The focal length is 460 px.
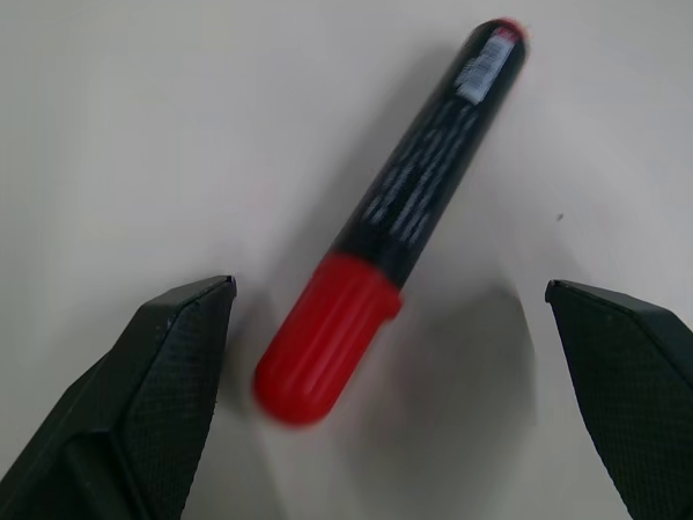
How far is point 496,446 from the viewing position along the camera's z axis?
95mm

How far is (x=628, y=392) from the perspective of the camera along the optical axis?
72mm

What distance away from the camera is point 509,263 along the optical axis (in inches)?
4.47

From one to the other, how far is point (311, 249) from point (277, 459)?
4.6cm

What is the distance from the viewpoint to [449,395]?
99mm

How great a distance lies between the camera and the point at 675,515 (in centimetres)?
6.2

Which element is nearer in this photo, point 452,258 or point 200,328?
point 200,328

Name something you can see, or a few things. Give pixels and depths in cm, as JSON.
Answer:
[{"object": "red marker", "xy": [383, 232], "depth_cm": 9.6}]

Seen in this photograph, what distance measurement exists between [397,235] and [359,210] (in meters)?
0.01

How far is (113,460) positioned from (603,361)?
7.7 cm

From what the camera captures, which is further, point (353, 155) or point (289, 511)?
point (353, 155)

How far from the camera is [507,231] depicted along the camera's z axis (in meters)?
0.12

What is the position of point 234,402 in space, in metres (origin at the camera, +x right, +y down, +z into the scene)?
(-0.023, 0.030, 0.094)

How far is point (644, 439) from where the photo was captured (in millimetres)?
68

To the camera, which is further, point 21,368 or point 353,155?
point 353,155

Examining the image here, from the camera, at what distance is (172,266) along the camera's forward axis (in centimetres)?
10.2

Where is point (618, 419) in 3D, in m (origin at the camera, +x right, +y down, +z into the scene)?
(0.045, 0.026, 0.074)

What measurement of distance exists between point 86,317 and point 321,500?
0.06m
